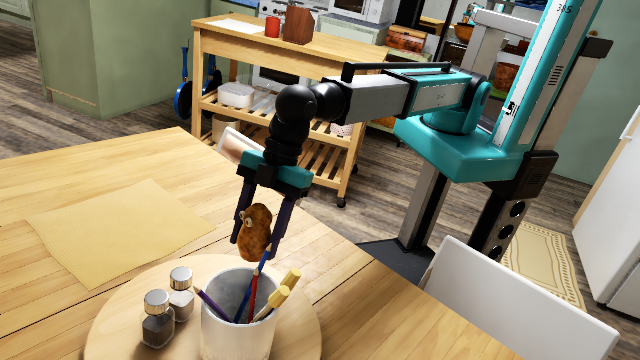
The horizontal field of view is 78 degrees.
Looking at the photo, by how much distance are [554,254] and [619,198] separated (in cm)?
50.4

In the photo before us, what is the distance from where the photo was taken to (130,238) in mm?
832

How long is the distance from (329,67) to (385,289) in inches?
60.86

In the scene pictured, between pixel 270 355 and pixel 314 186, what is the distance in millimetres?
2087

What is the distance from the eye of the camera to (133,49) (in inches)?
118.57

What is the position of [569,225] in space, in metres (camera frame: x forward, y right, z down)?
(2.873, 1.819, 0.332)

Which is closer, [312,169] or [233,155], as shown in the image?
[233,155]

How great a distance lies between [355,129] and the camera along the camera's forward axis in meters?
2.241

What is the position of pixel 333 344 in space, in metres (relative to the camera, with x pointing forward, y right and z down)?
(0.696, 0.024, 0.291)

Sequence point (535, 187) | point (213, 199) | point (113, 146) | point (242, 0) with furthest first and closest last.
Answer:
1. point (242, 0)
2. point (535, 187)
3. point (113, 146)
4. point (213, 199)

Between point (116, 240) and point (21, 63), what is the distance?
3891 millimetres

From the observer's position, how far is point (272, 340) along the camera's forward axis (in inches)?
23.05

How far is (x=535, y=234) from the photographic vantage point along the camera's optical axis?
2.671 m

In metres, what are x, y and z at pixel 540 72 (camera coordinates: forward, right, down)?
(1.041, 0.582, -0.284)

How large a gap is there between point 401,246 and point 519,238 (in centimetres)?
122.2

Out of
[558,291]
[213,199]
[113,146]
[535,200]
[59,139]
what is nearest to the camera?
[213,199]

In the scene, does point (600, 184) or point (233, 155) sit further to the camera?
point (600, 184)

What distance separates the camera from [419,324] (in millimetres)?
773

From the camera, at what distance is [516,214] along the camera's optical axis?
1.335m

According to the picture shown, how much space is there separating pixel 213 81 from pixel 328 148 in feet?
3.030

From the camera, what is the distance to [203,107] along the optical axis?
95.36 inches

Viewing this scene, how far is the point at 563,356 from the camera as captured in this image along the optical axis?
2.800 feet

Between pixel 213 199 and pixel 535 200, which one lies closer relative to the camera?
pixel 213 199
